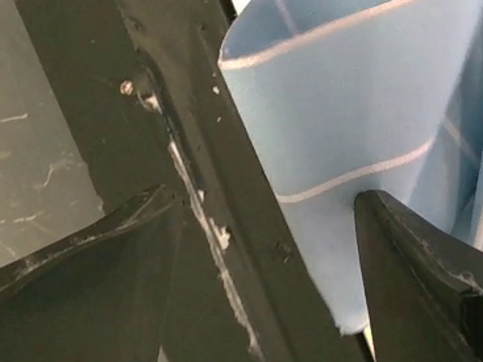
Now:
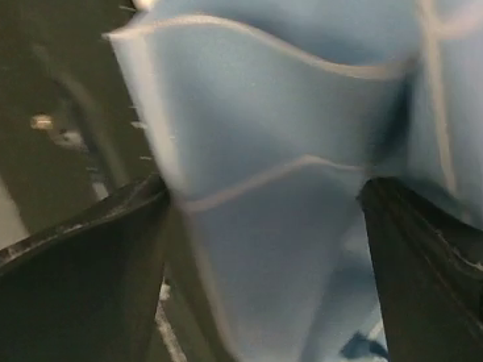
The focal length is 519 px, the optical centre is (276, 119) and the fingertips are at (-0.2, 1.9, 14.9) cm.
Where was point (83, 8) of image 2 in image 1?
out of view
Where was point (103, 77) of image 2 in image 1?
[188, 48]
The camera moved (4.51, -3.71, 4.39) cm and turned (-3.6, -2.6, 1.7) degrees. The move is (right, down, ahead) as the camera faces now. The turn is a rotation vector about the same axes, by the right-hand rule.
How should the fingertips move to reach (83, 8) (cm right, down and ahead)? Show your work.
In image 1: out of view, so can't triangulate
Estimated depth ≈ 24.4 cm
Right of the camera ≈ -9.2 cm
Down from the camera ≈ -5.3 cm
Offset = (right, down, depth) − fingertips = (-9.2, -5.3, 24.4) − (-0.2, 1.9, 14.9) = (-9.0, -7.2, 9.5) cm
Between the fingers? no
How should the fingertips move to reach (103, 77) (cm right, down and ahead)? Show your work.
In image 1: (188, 48)
Lens distortion: small
With the camera's turn undone = (188, 48) rotated by (3.6, 2.6, -1.7) degrees = (209, 17)
Parallax in x = 209 − 103 = 106 px
Pixels from centre = 209 − 276 = -67 px
Depth = (focal length × move right − pixels from centre × move ahead) ÷ parallax = (519 × 4.51 − (-67) × 4.39) ÷ 106 = (2340.69 − (-294.13)) ÷ 106 = 2634.82 ÷ 106 = 24.9 cm
Right of the camera = (x − centre x) × depth ÷ focal length = (103 − 276) × 24.9 ÷ 519 = -8.3 cm
Down from the camera = (y − centre y) × depth ÷ focal length = (77 − 119) × 24.9 ÷ 519 = -2.0 cm
Offset = (right, down, depth) − fingertips = (-8.3, -2.0, 24.9) − (-0.2, 1.9, 14.9) = (-8.1, -3.9, 10.0) cm
Between the fingers? no
